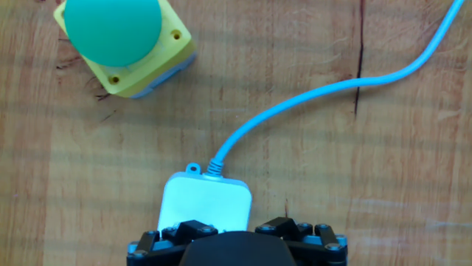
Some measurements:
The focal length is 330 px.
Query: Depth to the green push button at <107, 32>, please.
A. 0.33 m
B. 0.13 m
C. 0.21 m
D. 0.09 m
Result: C. 0.21 m
